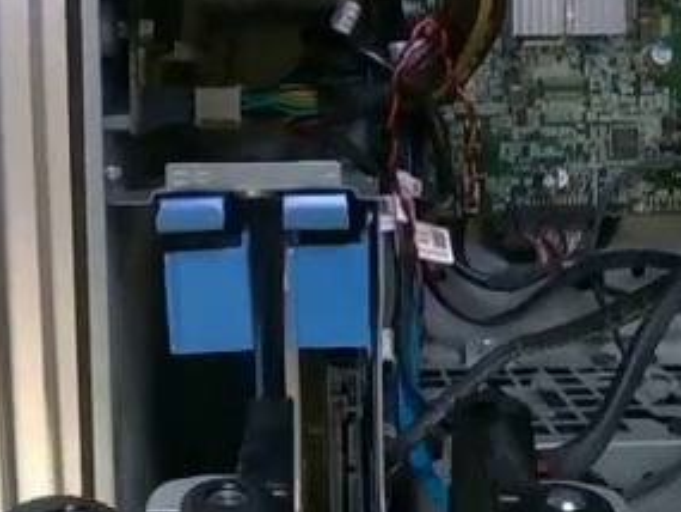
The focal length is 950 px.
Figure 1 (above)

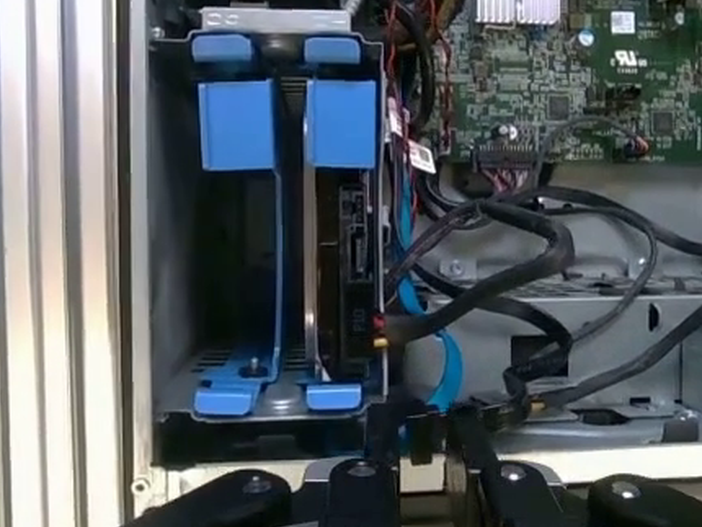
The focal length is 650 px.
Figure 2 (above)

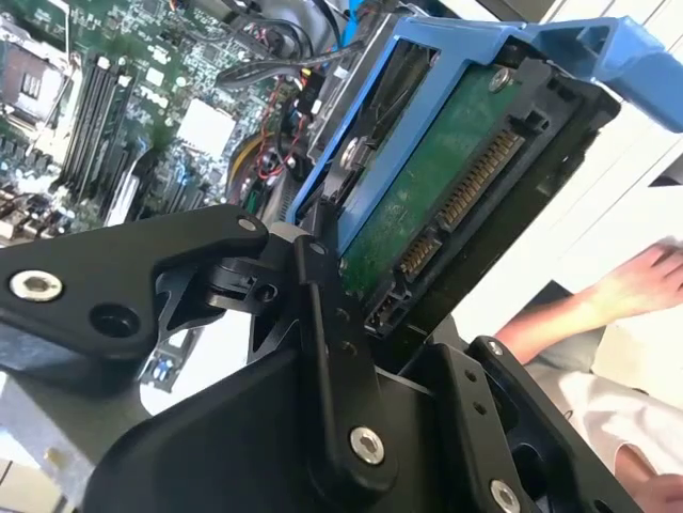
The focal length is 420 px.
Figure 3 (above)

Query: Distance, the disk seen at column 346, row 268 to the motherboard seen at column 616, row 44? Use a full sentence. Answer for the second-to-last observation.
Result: Between the disk seen at column 346, row 268 and the motherboard seen at column 616, row 44, the distance is 23 cm.
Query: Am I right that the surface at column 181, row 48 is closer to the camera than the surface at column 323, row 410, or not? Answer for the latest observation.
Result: No.
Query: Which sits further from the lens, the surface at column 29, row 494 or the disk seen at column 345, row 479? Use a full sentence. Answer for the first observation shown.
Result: When the disk seen at column 345, row 479 and the surface at column 29, row 494 are compared by camera distance, the farther is the surface at column 29, row 494.
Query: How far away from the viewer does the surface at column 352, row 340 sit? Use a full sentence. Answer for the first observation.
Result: In camera coordinates, the surface at column 352, row 340 has a depth of 24 cm.
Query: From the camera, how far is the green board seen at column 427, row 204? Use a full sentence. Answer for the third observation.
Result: From where the picture was taken, the green board seen at column 427, row 204 is about 11 cm away.
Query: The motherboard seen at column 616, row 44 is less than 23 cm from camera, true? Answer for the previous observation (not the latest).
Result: No.
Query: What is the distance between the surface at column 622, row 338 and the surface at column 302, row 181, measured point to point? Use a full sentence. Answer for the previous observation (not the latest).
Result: From the surface at column 622, row 338 to the surface at column 302, row 181 it is 15 cm.
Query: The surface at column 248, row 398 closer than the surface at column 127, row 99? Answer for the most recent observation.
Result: Yes.
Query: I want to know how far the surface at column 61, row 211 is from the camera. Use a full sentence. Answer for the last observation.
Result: Looking through the camera, the surface at column 61, row 211 is about 45 cm away.
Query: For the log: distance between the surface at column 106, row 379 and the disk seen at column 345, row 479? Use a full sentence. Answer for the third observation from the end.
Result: Measured point to point, the surface at column 106, row 379 and the disk seen at column 345, row 479 are 7 cm apart.
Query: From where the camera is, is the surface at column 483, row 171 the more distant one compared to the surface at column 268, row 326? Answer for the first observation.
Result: Yes.
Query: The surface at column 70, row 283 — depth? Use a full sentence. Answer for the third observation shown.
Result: The camera depth at the surface at column 70, row 283 is 7 cm.
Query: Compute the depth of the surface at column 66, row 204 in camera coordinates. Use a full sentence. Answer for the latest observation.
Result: In camera coordinates, the surface at column 66, row 204 has a depth of 45 cm.
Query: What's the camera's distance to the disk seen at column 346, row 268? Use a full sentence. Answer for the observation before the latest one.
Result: The distance between the lens and the disk seen at column 346, row 268 is 20 cm.
